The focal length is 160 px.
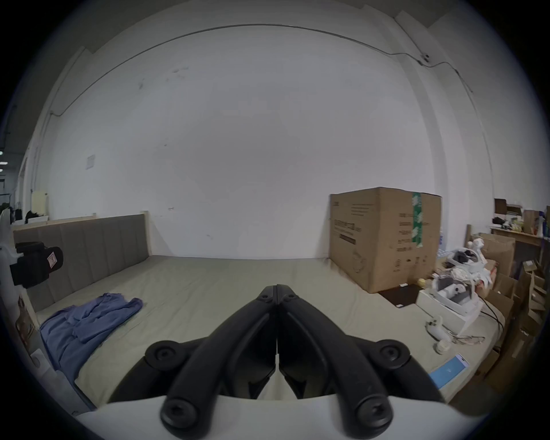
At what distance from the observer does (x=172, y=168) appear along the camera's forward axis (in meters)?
1.12

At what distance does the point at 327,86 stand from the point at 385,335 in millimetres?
1783

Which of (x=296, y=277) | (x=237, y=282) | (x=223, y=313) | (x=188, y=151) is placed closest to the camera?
(x=223, y=313)

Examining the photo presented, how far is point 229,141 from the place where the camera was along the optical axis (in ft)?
3.71

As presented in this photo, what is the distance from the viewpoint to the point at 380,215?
2.010ft

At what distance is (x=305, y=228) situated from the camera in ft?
4.01

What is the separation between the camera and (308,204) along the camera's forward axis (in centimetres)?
120.9

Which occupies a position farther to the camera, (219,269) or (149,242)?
(149,242)

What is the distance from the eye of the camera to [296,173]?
3.881 ft

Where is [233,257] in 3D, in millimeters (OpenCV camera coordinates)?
(-317, 285, 1203)

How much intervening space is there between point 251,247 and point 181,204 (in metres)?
0.66

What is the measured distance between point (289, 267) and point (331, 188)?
67.4cm

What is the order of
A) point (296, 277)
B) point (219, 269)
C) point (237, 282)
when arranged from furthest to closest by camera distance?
point (219, 269), point (296, 277), point (237, 282)

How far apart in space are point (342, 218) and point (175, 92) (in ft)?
6.09

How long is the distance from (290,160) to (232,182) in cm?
46.7

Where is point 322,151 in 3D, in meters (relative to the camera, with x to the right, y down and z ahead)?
(0.379, -0.545, 1.174)

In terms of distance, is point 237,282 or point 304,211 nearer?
point 237,282

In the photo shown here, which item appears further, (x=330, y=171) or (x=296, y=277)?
(x=330, y=171)

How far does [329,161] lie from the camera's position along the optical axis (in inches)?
46.61

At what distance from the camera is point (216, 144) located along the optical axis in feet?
3.69

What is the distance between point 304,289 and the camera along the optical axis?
0.73 metres

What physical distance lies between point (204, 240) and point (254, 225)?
409mm

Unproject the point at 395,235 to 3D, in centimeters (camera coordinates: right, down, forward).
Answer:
(56.0, 7.2, 61.9)
